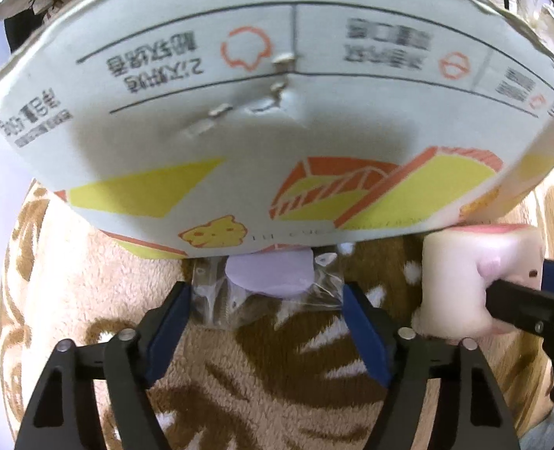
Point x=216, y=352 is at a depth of 5 in.
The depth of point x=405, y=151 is 3 in.
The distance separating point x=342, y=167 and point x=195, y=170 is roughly 2 in.
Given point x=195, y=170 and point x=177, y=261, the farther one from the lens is point x=177, y=261.
